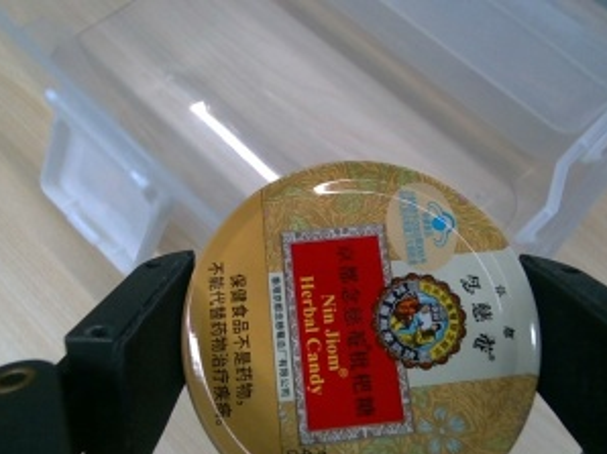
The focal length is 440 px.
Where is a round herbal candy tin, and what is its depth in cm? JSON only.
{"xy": [361, 359], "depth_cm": 7.7}
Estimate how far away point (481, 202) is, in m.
0.292
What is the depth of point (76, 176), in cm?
21.0
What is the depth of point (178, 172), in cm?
28.0
